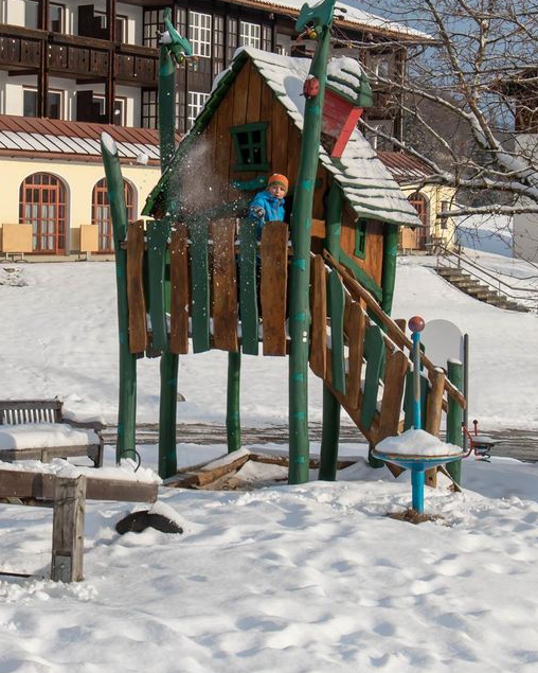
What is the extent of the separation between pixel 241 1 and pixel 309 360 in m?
31.3

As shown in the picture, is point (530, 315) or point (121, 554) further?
point (530, 315)

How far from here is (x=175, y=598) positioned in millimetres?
5630

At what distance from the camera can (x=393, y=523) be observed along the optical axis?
7482 mm

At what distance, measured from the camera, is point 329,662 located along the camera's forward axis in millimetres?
5014

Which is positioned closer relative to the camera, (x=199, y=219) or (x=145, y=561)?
(x=145, y=561)

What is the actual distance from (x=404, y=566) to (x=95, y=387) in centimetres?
1228

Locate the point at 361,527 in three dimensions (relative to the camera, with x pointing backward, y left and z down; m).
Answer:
(-7.31, -0.58, 1.20)

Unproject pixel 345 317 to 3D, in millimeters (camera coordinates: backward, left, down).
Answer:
(-8943, -595, -150)

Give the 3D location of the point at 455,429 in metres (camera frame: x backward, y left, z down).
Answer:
(-9.22, -1.48, 0.73)

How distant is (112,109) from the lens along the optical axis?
35747 mm

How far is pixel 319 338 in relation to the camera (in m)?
8.81

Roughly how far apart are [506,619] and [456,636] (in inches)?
17.3

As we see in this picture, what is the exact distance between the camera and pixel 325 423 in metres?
9.68

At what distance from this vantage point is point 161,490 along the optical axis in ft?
29.4

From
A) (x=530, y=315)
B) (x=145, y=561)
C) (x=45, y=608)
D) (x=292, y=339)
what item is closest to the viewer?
(x=45, y=608)

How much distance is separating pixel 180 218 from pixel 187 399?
30.4ft

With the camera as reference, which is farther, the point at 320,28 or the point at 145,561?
the point at 320,28

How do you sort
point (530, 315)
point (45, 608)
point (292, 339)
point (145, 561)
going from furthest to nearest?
point (530, 315) > point (292, 339) > point (145, 561) > point (45, 608)

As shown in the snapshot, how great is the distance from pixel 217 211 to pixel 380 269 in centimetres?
153

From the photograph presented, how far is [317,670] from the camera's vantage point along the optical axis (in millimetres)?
4921

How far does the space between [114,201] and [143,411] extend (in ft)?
27.5

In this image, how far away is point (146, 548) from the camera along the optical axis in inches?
259
